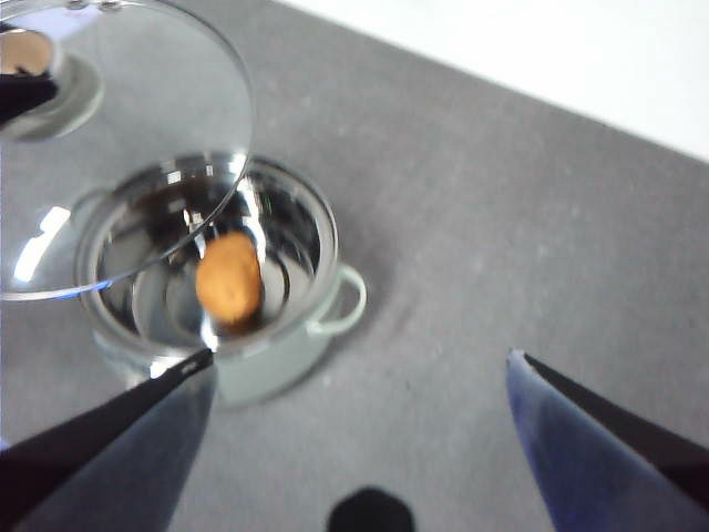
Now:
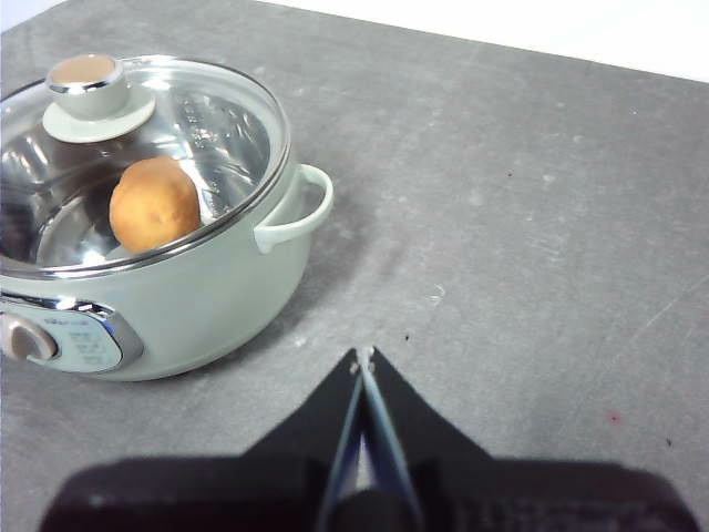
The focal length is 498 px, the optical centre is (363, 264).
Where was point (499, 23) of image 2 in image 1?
[528, 75]
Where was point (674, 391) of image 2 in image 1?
hidden
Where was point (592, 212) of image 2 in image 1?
[571, 288]
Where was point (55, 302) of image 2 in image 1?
hidden
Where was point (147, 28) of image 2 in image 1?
[207, 38]
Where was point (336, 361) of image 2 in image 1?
[352, 400]
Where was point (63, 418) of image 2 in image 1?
hidden
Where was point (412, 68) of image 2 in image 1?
[444, 114]
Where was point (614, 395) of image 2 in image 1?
hidden
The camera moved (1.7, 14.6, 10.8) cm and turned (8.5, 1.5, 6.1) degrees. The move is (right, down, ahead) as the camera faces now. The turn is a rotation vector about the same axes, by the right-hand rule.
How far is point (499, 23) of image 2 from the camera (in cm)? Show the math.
In image 1: (528, 75)
Lens distortion: small
With the camera's turn undone = (528, 75) rotated by (-8.5, -1.5, -6.1) degrees = (491, 142)
Parallax in y = 142 - 23 = 119 px
Pixels from centre = 142 - 264 = -122 px
Depth = (focal length * move down - pixels from centre * move ahead) / parallax = (498 * 14.6 - (-122) * 10.8) / 119 = (7270.8 - (-1317.6)) / 119 = 8588.4 / 119 = 72.2 cm
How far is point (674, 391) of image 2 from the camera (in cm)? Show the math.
In image 1: hidden, so can't triangulate
Depth by eye ≈ 37.1 cm
